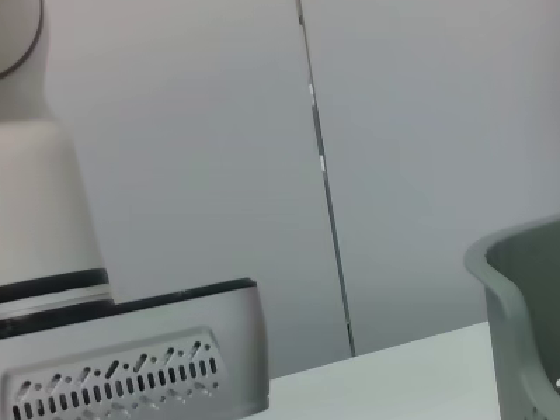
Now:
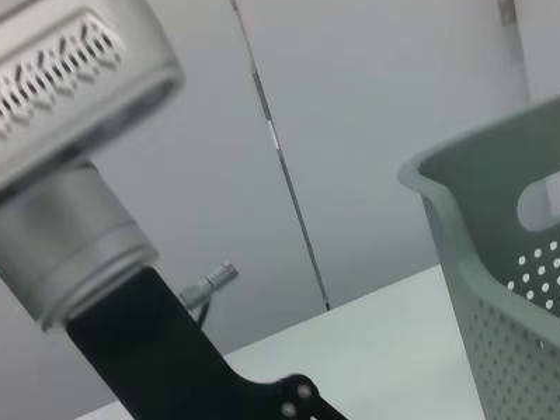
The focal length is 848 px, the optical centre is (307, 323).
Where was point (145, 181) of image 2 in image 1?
[188, 197]
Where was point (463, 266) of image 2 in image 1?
[523, 371]
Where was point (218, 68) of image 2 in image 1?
[279, 94]
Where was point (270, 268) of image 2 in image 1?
[299, 301]
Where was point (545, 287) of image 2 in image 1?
out of view
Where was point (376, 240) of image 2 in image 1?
[411, 288]
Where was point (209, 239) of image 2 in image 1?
[243, 263]
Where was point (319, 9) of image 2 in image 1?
[389, 49]
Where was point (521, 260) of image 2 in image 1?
out of view
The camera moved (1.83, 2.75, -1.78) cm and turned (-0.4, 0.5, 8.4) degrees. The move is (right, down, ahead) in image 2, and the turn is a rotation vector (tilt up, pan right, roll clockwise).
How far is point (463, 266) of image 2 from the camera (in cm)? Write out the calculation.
Match in image 1: (523, 371)
Lens distortion: small
Without the rotation = (523, 371) rotated by (0.4, -0.5, -8.4) degrees = (519, 334)
Shift in y = 334 - 266 = 68 px
Pixels from centre = 334 - 323 = 11 px
Depth = (focal length · move down - pixels from centre · move ahead) / shift = (848 · 2.75 - 11 · (-1.78)) / 68 = (2332 - (-19.58)) / 68 = 2351.58 / 68 = 34.6 cm
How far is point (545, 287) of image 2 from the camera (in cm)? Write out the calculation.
Match in image 1: out of view, so can't triangulate
Depth ≈ 45.3 cm
